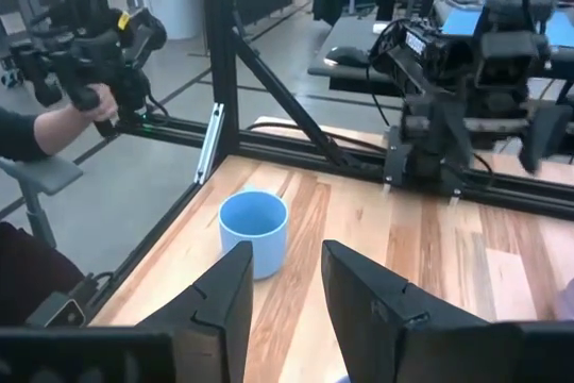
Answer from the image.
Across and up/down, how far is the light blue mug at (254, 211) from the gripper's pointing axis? 11 mm left and 129 mm down
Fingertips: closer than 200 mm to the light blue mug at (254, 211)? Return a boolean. false
